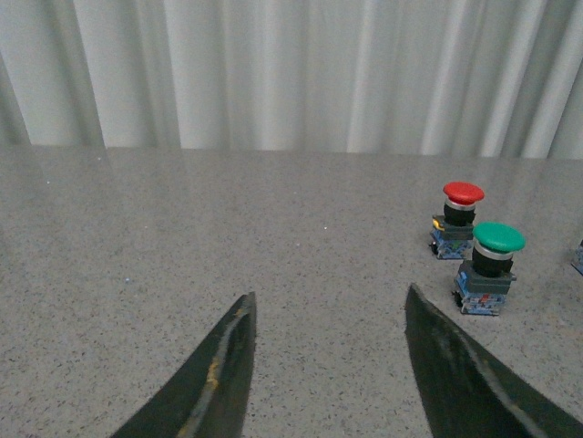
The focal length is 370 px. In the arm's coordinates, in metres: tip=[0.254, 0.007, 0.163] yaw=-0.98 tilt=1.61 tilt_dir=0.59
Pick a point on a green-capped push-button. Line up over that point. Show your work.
Green-capped push-button: at (490, 267)
Where the gripper would land: below the image
Error right in the image ≈ 0.152 m
Error up in the image ≈ 0.158 m
Image right, in the arm's axes = (cos(yaw), sin(yaw)) = (cos(-0.98), sin(-0.98)) = (0.557, -0.830)
Image up, in the arm's axes = (-sin(yaw), cos(yaw)) = (0.830, 0.557)
Move = error right × image right + error up × image up = 0.152 × (0.557, -0.830) + 0.158 × (0.830, 0.557) = (0.216, -0.038) m
Goal = tip + move = (0.254, 0.007) + (0.216, -0.038) = (0.470, -0.031) m
Length of the move = √(0.216² + (-0.038)²) = 0.219 m
Lined up already (within 0.02 m)? 0.219 ≥ 0.02, so no
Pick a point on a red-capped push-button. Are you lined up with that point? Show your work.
Red-capped push-button: at (457, 221)
Where the gripper would land: below the image
Error right in the image ≈ 0.162 m
Error up in the image ≈ 0.244 m
Image right, in the arm's axes = (cos(yaw), sin(yaw)) = (cos(-0.98), sin(-0.98)) = (0.557, -0.830)
Image up, in the arm's axes = (-sin(yaw), cos(yaw)) = (0.830, 0.557)
Move = error right × image right + error up × image up = 0.162 × (0.557, -0.830) + 0.244 × (0.830, 0.557) = (0.293, 0.001) m
Goal = tip + move = (0.254, 0.007) + (0.293, 0.001) = (0.547, 0.008) m
Length of the move = √(0.293² + 0.001²) = 0.293 m
Lined up (within 0.02 m)? 0.293 ≥ 0.02, so no
